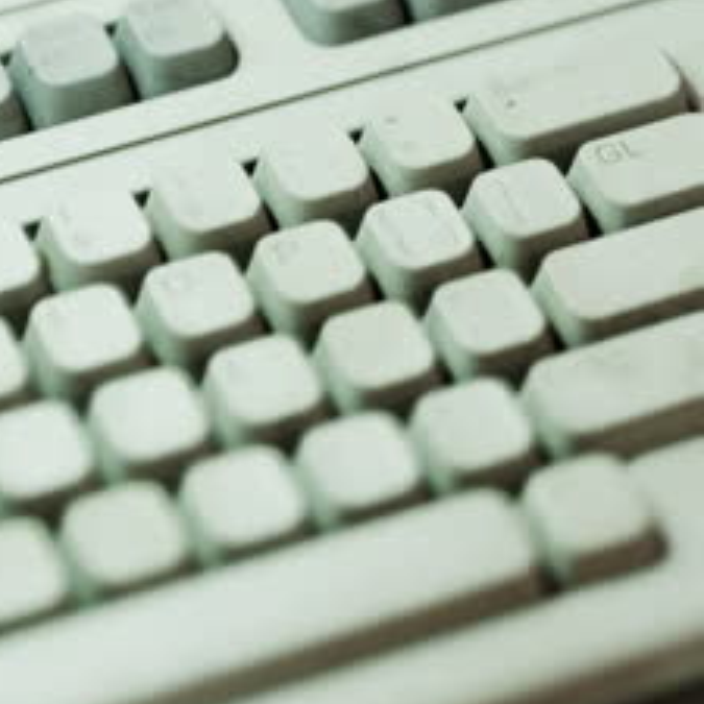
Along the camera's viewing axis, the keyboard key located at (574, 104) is 65 cm out.
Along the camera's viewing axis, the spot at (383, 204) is 63 cm out.
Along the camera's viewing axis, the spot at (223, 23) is 66 cm out.
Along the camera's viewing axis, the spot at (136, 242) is 63 cm out.
